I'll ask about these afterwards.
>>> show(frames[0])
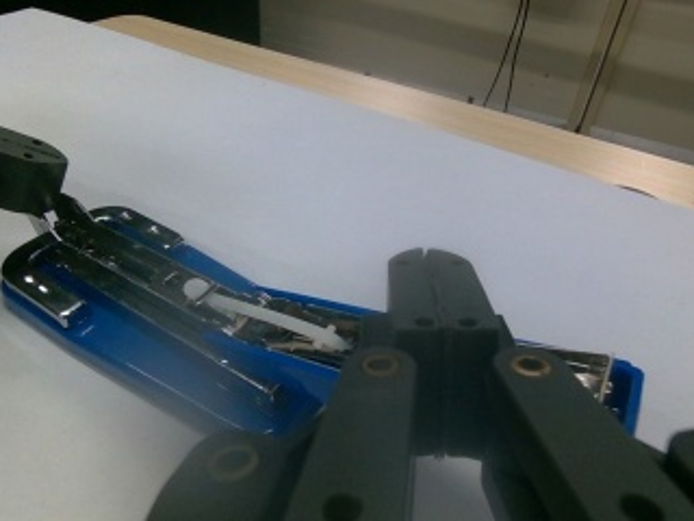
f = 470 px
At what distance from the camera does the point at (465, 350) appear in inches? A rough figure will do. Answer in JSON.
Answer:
{"result_in": 3}
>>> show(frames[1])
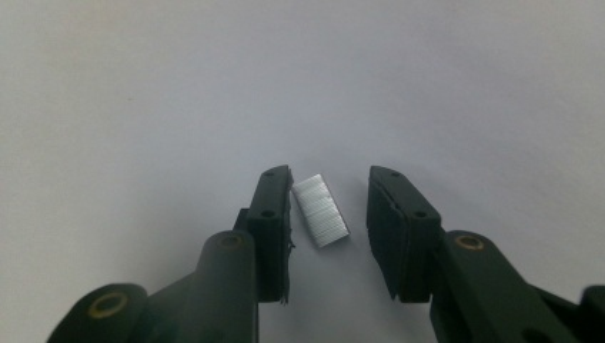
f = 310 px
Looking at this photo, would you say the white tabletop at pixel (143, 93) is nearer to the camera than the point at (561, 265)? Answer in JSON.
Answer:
{"result": false}
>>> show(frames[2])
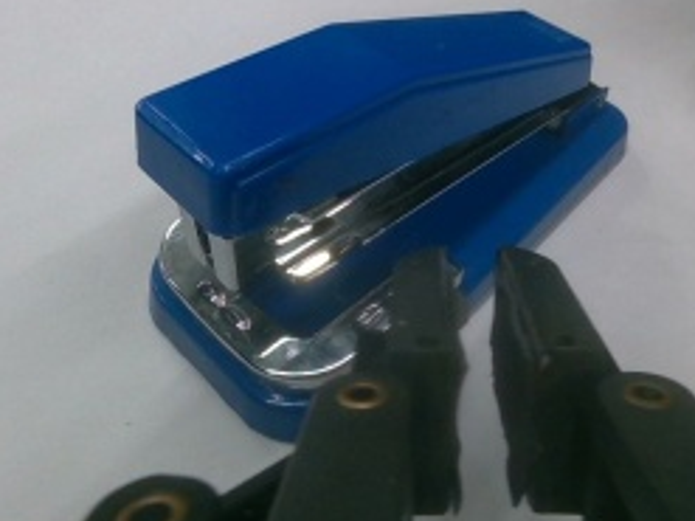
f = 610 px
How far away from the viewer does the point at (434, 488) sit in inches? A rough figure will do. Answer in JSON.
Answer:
{"result_in": 3}
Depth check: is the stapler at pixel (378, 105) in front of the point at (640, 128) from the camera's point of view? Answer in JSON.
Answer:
{"result": true}
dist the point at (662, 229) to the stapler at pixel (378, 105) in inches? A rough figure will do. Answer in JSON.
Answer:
{"result_in": 4}
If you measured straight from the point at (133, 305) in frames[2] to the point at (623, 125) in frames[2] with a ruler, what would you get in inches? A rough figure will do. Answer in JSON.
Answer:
{"result_in": 5}
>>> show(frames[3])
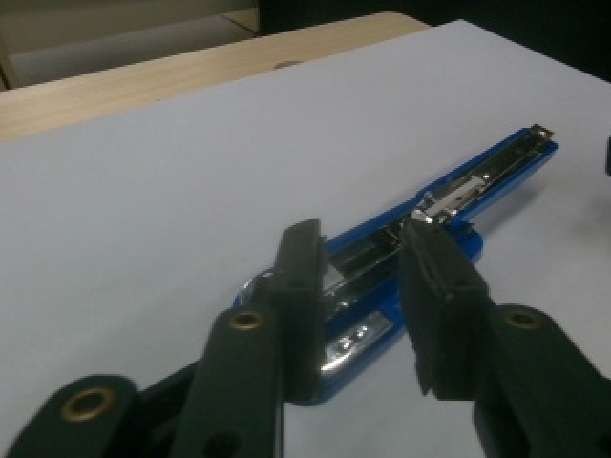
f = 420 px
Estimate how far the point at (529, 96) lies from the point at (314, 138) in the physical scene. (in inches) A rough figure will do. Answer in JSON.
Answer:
{"result_in": 9}
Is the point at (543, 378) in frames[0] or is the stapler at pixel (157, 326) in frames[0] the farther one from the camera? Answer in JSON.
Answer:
{"result": "stapler at pixel (157, 326) in frames[0]"}
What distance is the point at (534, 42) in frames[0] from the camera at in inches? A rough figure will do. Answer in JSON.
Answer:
{"result_in": 47}
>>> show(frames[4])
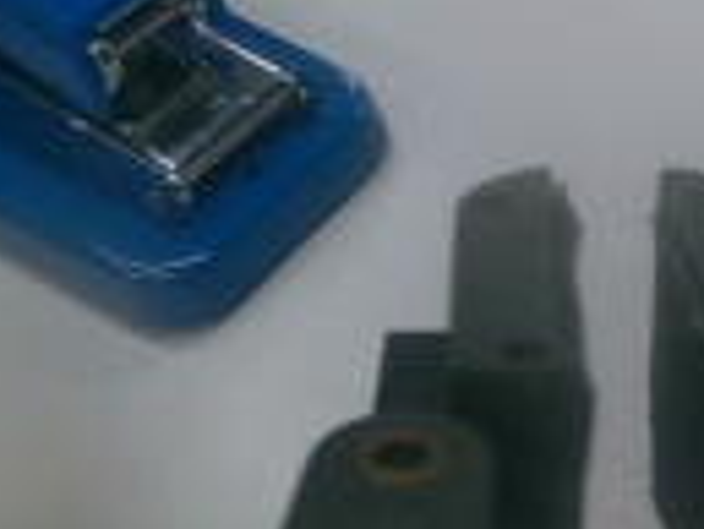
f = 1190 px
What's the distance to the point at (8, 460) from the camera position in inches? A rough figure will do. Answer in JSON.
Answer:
{"result_in": 6}
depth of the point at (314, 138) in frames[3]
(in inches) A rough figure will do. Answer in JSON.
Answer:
{"result_in": 11}
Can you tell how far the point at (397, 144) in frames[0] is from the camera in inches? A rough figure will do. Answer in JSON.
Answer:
{"result_in": 11}
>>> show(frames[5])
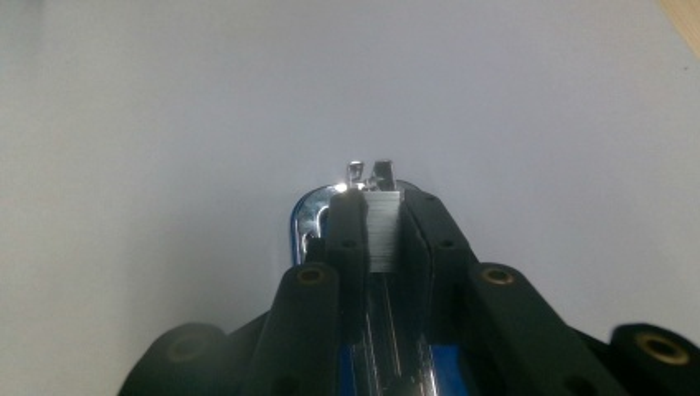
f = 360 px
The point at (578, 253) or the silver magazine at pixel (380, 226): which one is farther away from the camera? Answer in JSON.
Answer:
{"result": "point at (578, 253)"}
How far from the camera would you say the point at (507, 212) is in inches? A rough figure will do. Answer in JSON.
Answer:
{"result_in": 6}
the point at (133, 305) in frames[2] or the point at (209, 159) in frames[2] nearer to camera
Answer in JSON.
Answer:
{"result": "point at (209, 159) in frames[2]"}
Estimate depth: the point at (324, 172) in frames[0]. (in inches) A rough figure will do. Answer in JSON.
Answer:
{"result_in": 10}
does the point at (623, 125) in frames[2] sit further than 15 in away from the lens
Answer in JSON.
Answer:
{"result": false}
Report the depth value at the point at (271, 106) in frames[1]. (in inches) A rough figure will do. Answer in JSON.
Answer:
{"result_in": 5}
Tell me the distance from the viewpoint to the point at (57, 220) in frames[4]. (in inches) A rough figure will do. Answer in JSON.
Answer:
{"result_in": 7}
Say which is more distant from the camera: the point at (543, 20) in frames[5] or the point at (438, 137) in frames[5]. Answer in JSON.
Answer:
{"result": "point at (543, 20) in frames[5]"}
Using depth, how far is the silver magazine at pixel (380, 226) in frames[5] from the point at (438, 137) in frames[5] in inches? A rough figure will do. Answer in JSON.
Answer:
{"result_in": 3}
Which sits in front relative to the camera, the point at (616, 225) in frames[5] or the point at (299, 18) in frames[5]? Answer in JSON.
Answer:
{"result": "point at (616, 225) in frames[5]"}
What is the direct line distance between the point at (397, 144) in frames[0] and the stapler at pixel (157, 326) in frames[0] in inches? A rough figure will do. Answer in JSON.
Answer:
{"result_in": 7}
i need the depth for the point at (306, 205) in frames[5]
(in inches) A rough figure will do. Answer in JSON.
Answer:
{"result_in": 6}
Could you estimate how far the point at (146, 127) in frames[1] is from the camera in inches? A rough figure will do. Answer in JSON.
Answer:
{"result_in": 5}
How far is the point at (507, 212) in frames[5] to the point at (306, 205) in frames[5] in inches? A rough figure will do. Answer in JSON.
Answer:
{"result_in": 3}
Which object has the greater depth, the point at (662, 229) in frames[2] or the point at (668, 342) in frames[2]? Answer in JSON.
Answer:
{"result": "point at (662, 229) in frames[2]"}
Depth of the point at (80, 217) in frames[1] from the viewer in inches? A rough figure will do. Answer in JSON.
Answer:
{"result_in": 5}
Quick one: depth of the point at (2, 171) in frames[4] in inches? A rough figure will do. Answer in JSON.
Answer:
{"result_in": 7}
